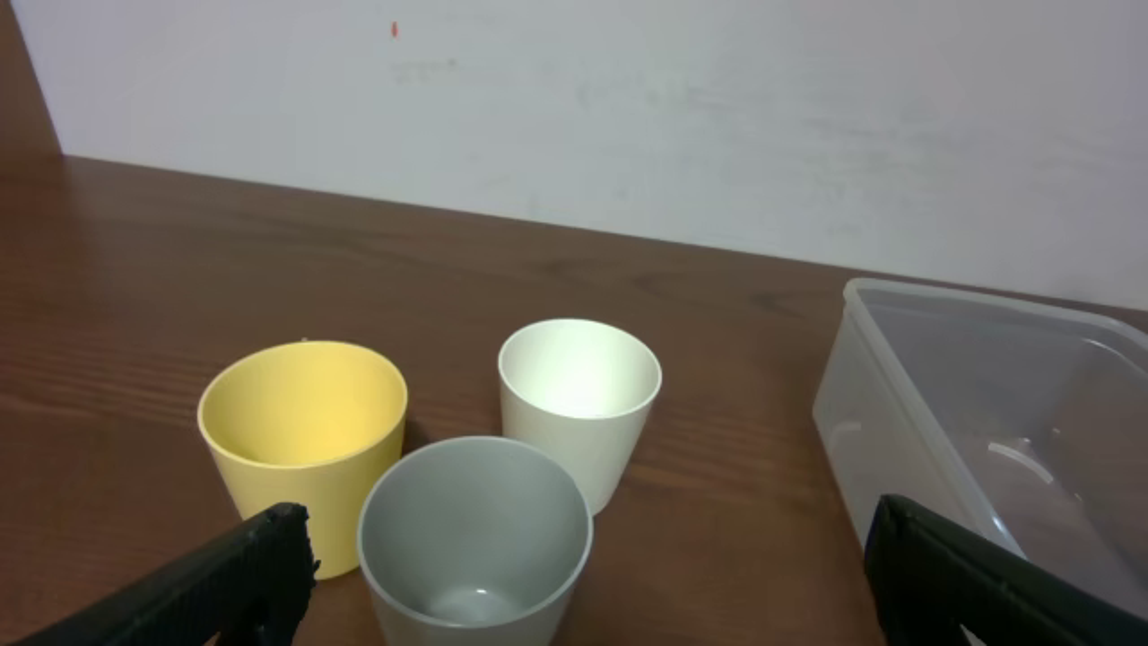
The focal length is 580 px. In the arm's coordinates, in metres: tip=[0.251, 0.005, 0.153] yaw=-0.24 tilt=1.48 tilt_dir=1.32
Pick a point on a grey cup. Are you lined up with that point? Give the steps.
Grey cup: at (476, 521)
Where the gripper would land if lowered straight down: below the image
Error right in the image ≈ -0.023 m
Error up in the image ≈ 0.098 m
Image right, in the arm's axes = (cos(yaw), sin(yaw)) = (cos(-0.24), sin(-0.24)) = (0.971, -0.238)
Image up, in the arm's axes = (-sin(yaw), cos(yaw)) = (0.238, 0.971)
Move = error right × image right + error up × image up = -0.023 × (0.971, -0.238) + 0.098 × (0.238, 0.971) = (0.001, 0.101) m
Target = tip + move = (0.251, 0.005) + (0.001, 0.101) = (0.252, 0.106) m
Distance to move = √(0.001² + 0.101²) = 0.101 m
Lined up (within 0.02 m)? 0.101 ≥ 0.02, so no
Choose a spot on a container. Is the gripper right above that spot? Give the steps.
Container: at (982, 402)
Where the gripper would land if lowered straight down: below the image
Error right in the image ≈ 0.290 m
Error up in the image ≈ 0.239 m
Image right, in the arm's axes = (cos(yaw), sin(yaw)) = (cos(-0.24), sin(-0.24)) = (0.971, -0.238)
Image up, in the arm's axes = (-sin(yaw), cos(yaw)) = (0.238, 0.971)
Move = error right × image right + error up × image up = 0.290 × (0.971, -0.238) + 0.239 × (0.238, 0.971) = (0.338, 0.163) m
Target = tip + move = (0.251, 0.005) + (0.338, 0.163) = (0.589, 0.168) m
Distance to move = √(0.338² + 0.163²) = 0.375 m
Lined up (within 0.02 m)? 0.375 ≥ 0.02, so no
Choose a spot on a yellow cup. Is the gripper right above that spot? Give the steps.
Yellow cup: at (305, 404)
Where the gripper would land if lowered straight down: below the image
Error right in the image ≈ -0.111 m
Error up in the image ≈ 0.145 m
Image right, in the arm's axes = (cos(yaw), sin(yaw)) = (cos(-0.24), sin(-0.24)) = (0.971, -0.238)
Image up, in the arm's axes = (-sin(yaw), cos(yaw)) = (0.238, 0.971)
Move = error right × image right + error up × image up = -0.111 × (0.971, -0.238) + 0.145 × (0.238, 0.971) = (-0.073, 0.167) m
Target = tip + move = (0.251, 0.005) + (-0.073, 0.167) = (0.178, 0.172) m
Distance to move = √((-0.073)² + 0.167²) = 0.182 m
Lined up (within 0.02 m)? 0.182 ≥ 0.02, so no
